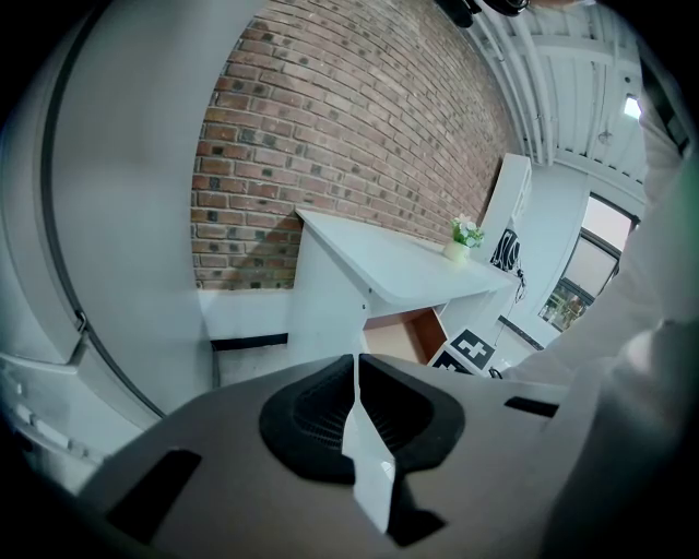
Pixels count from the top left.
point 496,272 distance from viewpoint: 1244mm.
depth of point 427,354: 483mm.
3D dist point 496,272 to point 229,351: 2111mm.
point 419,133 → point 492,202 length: 1183mm.
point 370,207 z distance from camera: 791mm.
